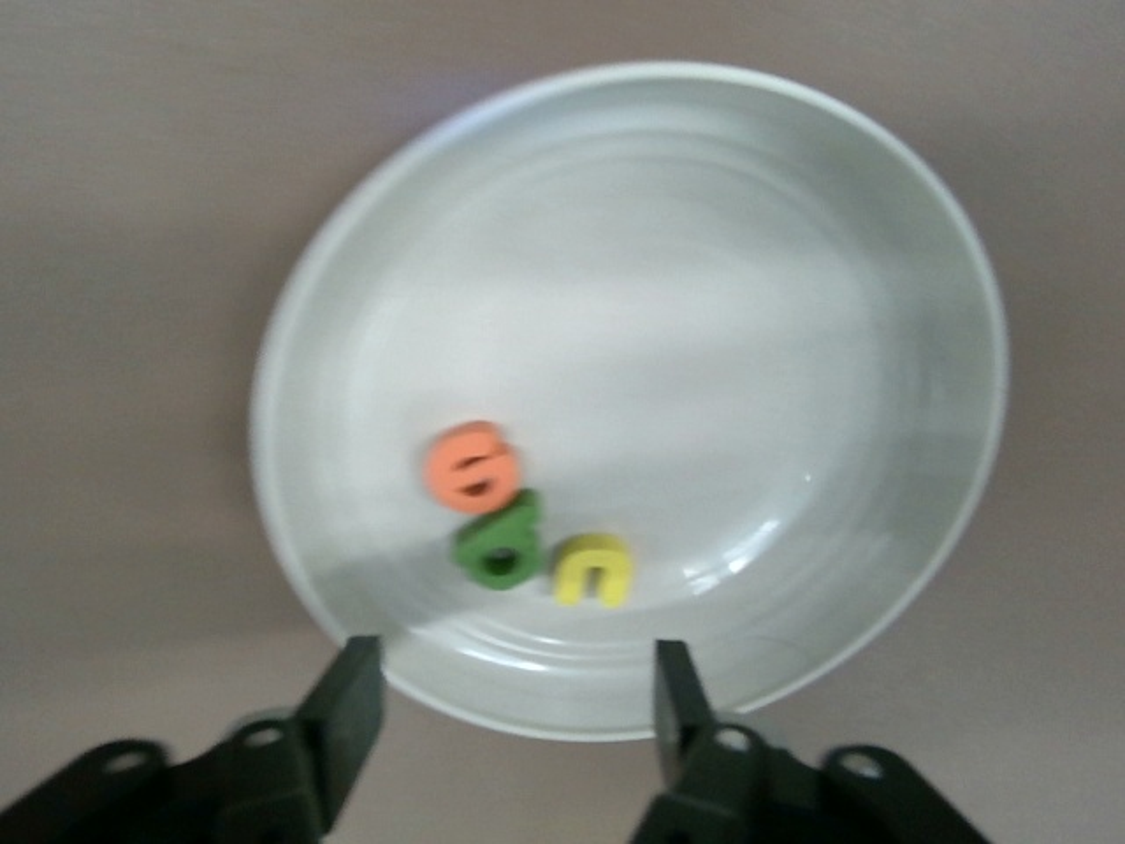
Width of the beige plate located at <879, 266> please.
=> about 195 millimetres
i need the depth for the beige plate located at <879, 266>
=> about 181 millimetres
